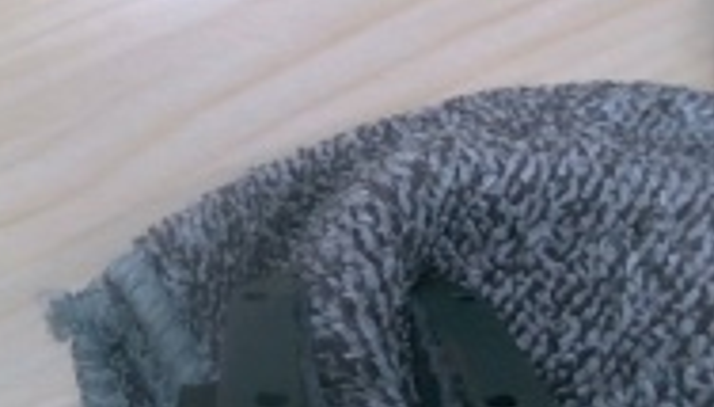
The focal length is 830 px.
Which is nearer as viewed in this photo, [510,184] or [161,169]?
[510,184]

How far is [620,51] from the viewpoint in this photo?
0.614 feet

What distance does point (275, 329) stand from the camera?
3.34 inches

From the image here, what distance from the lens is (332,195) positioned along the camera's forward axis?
0.328 feet

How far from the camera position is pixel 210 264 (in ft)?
0.330

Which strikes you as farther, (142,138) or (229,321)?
(142,138)

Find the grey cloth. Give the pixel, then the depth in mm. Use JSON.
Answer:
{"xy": [685, 310], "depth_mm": 101}

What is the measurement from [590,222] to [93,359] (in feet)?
0.213

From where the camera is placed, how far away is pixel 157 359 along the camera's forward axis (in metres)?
0.096

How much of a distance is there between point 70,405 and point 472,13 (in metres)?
0.118

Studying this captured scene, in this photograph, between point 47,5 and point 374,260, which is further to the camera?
point 47,5

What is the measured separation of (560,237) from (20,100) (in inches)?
4.46

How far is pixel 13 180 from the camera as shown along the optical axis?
0.508ft

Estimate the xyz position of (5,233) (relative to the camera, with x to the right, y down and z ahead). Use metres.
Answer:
(-0.066, 0.006, 0.149)

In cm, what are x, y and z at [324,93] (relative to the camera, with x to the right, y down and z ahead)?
(-0.7, -2.2, 17.3)

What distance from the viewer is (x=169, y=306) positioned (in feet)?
0.315

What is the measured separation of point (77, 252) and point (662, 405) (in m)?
0.103

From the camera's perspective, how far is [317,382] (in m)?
0.086
